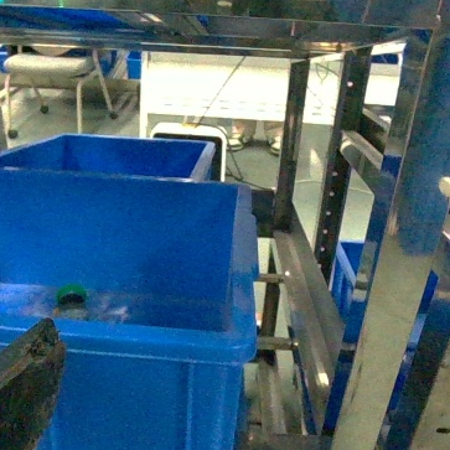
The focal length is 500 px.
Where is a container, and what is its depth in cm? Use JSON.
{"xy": [114, 155], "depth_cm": 108.5}
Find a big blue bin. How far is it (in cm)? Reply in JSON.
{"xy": [155, 424], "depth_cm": 35.7}
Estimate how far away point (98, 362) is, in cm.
33.4
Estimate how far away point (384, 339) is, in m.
0.367
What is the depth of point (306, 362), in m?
0.623
